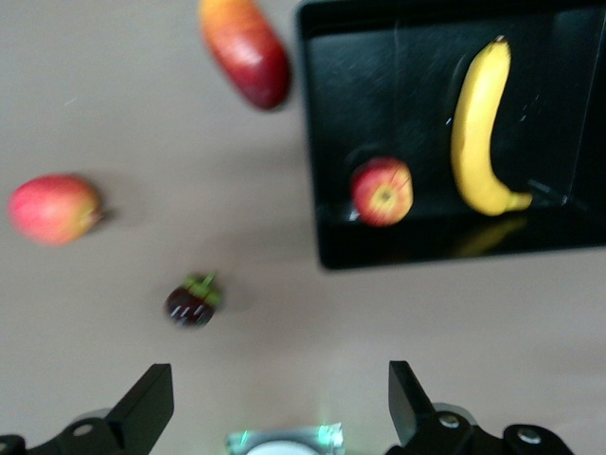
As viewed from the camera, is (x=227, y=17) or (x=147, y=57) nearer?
(x=227, y=17)

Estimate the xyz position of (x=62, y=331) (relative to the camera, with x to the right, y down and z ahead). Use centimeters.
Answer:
(-35.6, 14.5, 53.0)

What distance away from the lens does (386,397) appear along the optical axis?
0.583 metres

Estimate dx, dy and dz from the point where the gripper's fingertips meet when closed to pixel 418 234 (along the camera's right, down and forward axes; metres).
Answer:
(0.138, -0.059, 0.254)

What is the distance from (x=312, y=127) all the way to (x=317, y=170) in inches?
1.94

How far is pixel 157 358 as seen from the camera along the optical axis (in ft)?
1.811

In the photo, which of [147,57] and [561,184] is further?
[561,184]

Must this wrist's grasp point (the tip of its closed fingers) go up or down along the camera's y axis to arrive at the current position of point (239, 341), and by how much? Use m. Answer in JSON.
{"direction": "down", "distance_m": 0.099}

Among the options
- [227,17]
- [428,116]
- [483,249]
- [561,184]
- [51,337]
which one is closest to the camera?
[227,17]

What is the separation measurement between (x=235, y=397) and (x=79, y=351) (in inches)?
9.69

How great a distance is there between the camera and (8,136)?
414 millimetres

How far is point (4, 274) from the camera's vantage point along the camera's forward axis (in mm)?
491

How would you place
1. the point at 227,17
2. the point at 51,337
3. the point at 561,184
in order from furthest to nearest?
the point at 51,337 > the point at 561,184 > the point at 227,17

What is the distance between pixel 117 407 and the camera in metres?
0.117

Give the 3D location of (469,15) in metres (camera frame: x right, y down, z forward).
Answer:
(0.164, -0.217, 0.366)

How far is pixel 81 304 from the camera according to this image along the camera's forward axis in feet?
1.675

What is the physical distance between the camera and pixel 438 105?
0.403 metres

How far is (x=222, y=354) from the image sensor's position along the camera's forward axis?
548mm

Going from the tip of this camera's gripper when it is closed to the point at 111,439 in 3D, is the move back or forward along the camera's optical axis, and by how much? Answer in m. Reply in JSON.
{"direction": "back", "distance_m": 0.066}

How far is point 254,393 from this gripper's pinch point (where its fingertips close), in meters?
0.465

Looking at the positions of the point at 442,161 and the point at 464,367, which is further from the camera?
the point at 464,367

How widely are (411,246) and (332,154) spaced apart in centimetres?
13.7

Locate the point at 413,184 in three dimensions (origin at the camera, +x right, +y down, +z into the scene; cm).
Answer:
(12.9, -5.7, 44.0)

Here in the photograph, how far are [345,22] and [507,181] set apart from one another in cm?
26.3

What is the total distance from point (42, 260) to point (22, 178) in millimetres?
112

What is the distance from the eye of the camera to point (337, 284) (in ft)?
1.630

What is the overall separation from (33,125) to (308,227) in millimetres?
333
